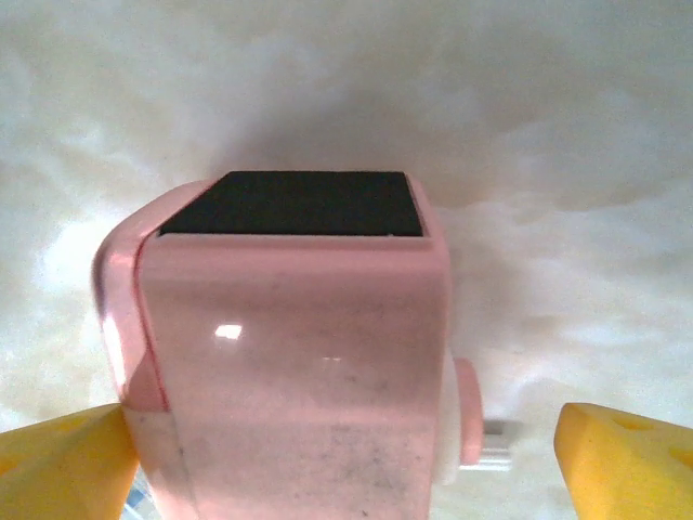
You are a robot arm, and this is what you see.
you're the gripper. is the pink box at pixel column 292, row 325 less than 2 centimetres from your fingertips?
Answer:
No
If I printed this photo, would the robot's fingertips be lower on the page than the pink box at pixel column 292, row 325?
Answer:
Yes
